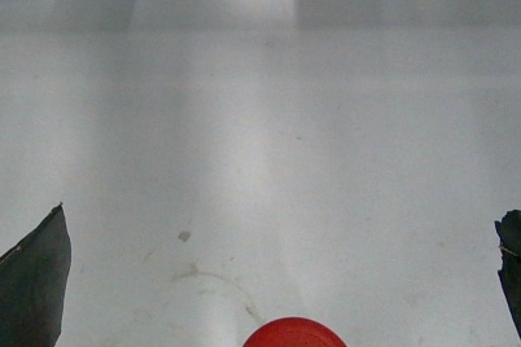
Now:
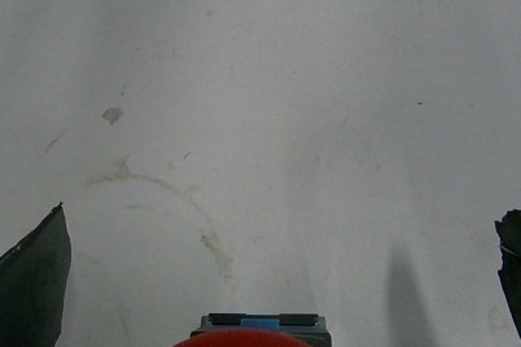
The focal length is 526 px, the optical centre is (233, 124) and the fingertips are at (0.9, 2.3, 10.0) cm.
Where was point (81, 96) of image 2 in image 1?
[163, 225]
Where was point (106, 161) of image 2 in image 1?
[183, 264]
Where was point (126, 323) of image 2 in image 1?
out of view
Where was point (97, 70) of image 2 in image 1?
[172, 209]
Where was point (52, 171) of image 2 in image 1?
[150, 273]
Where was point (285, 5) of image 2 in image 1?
[285, 164]
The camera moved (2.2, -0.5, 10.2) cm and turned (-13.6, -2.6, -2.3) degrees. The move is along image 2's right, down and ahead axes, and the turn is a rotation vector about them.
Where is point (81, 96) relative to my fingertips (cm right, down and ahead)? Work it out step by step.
Same point in image 1: (163, 225)
Lens distortion: small
With the camera's turn undone = (163, 225) rotated by (13.6, 2.6, 2.3) degrees = (187, 96)
Parallax in x = 187 − 81 = 106 px
Pixels from centre = 187 − 233 = -46 px
Depth = (focal length × move right − pixels from centre × move ahead) ÷ parallax = (526 × 2.2 − (-46) × 10.2) ÷ 106 = (1157.2 − (-469.2)) ÷ 106 = 1626.4 ÷ 106 = 15.3 cm
Right of the camera = (x − centre x) × depth ÷ focal length = (81 − 233) × 15.3 ÷ 526 = -4.4 cm
Down from the camera = (y − centre y) × depth ÷ focal length = (96 − 124) × 15.3 ÷ 526 = -0.8 cm
Offset = (right, down, depth) − fingertips = (-4.4, -0.8, 15.3) − (0.9, 2.3, 10.0) = (-5.3, -3.1, 5.3) cm
Between the fingers? no
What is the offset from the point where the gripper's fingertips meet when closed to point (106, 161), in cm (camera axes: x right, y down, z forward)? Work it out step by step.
Same point in image 1: (183, 264)
Lens distortion: small
With the camera's turn undone = (183, 264) rotated by (13.6, 2.6, 2.3) degrees = (205, 134)
Parallax in x = 205 − 106 = 99 px
Pixels from centre = 205 − 233 = -28 px
Depth = (focal length × move right − pixels from centre × move ahead) ÷ parallax = (526 × 2.2 − (-28) × 10.2) ÷ 99 = (1157.2 − (-285.6)) ÷ 99 = 1442.8 ÷ 99 = 14.6 cm
Right of the camera = (x − centre x) × depth ÷ focal length = (106 − 233) × 14.6 ÷ 526 = -3.5 cm
Down from the camera = (y − centre y) × depth ÷ focal length = (161 − 124) × 14.6 ÷ 526 = 1.0 cm
Offset = (right, down, depth) − fingertips = (-3.5, 1.0, 14.6) − (0.9, 2.3, 10.0) = (-4.4, -1.3, 4.6) cm
Between the fingers? no
